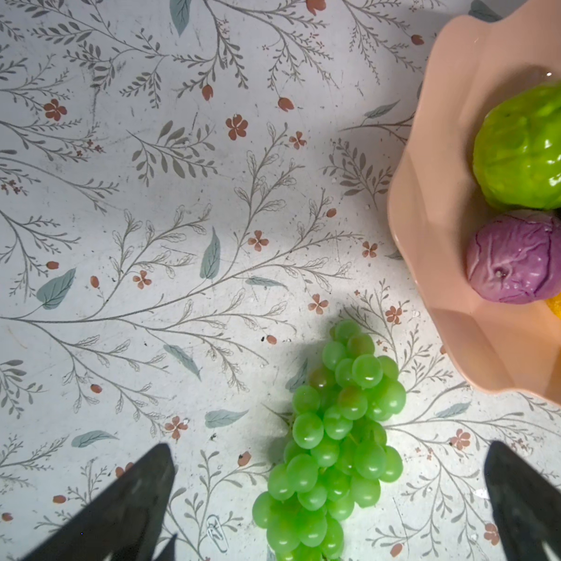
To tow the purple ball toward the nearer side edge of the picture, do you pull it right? yes
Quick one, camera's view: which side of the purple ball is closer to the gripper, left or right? left
